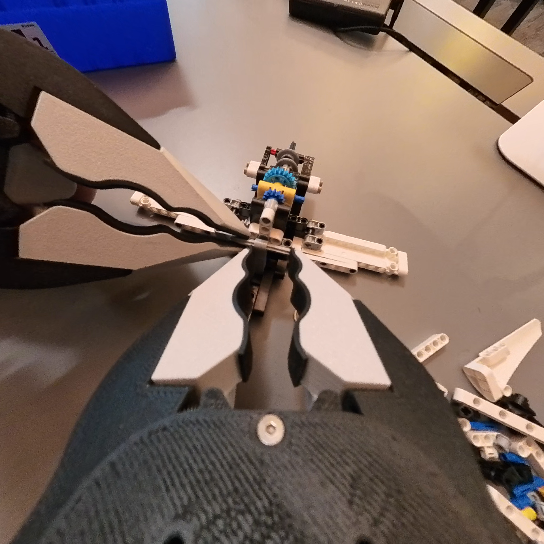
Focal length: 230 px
The camera sees the surface at 241,176 at a depth of 21.8 cm.
Seen from the camera, the surface at 158,183 lies at a depth of 10.8 cm.
In this image, the depth of the surface at 382,105 is roughly 27.2 cm.
From the lens, the surface at 284,80 is about 27.3 cm away.
